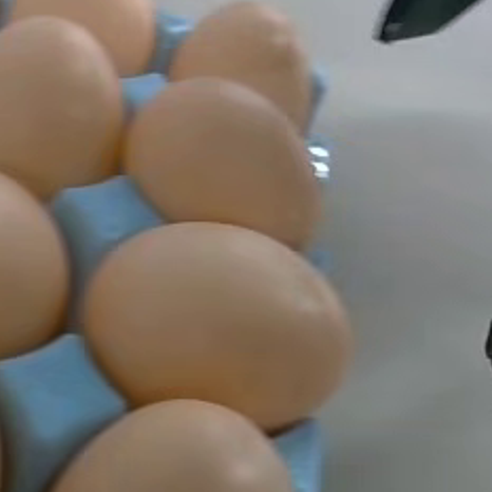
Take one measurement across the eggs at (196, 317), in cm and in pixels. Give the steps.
True size: about 5.0 cm
Opposite edges: (84, 295), (351, 348)
Size in the image = sqrt((351 - 84)^2 + (348 - 295)^2) = 272 px
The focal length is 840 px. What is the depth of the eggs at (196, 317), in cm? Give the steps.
Distance from the camera = focal length * true size / size in the image = 840 * 5.0 / 272 = 15.4 cm
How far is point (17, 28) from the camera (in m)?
0.19
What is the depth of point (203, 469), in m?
0.12
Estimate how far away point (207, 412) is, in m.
0.13
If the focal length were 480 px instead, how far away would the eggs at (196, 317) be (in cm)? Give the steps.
Distance from the camera = focal length * true size / size in the image = 480 * 5.0 / 272 = 8.8 cm
